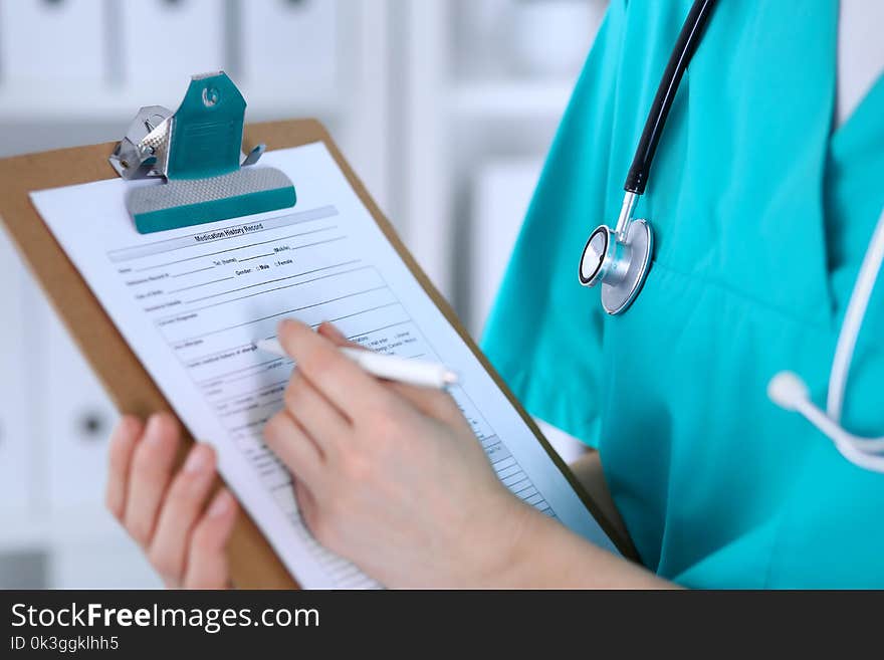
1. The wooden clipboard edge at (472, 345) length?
~32.8cm
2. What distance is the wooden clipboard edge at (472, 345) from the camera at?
~85.6cm
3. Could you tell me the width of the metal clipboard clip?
~9.9cm
